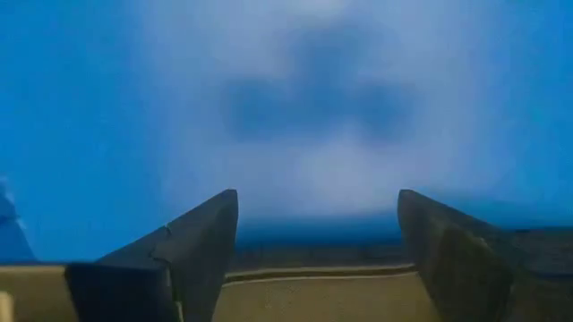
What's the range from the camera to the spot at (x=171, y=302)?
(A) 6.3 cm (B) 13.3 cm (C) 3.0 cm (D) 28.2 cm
A
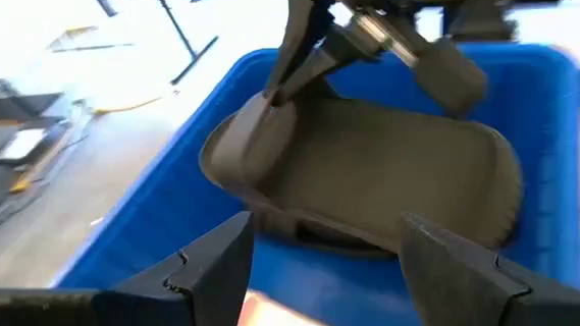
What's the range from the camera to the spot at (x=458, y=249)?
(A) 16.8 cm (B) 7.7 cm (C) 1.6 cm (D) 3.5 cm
B
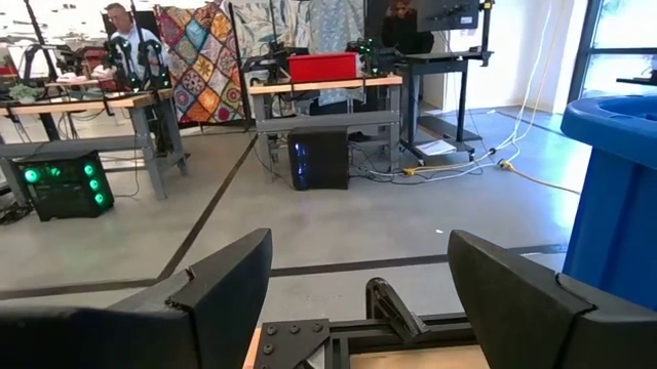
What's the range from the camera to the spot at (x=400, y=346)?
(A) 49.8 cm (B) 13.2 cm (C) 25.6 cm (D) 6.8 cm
C
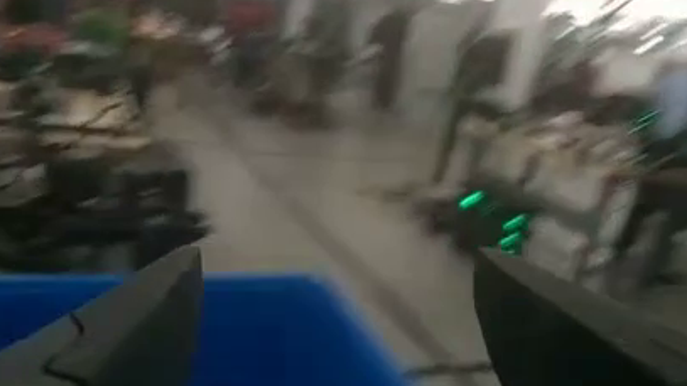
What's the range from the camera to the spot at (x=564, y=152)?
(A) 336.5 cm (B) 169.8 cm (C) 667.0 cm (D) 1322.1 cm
A
